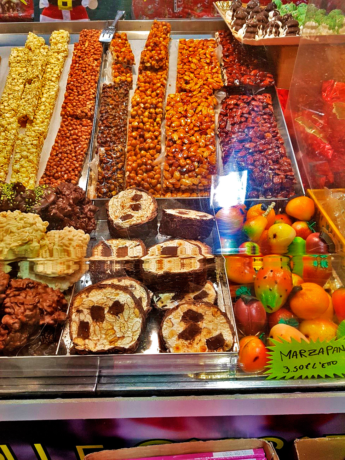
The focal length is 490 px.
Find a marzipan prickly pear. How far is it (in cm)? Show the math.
Pixel: (273, 282)
Endpoints: (270, 312), (276, 255)
Size in the image = sqrt((276 - 270)^2 + (312 - 255)^2) = 57 px
Actual size: about 6.5 cm
Depth = focal length * actual size / size in the image = 490 * 6.5 / 57 = 55.9 cm
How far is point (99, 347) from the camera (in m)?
0.53
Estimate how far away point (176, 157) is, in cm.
81.4
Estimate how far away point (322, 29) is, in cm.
80.7
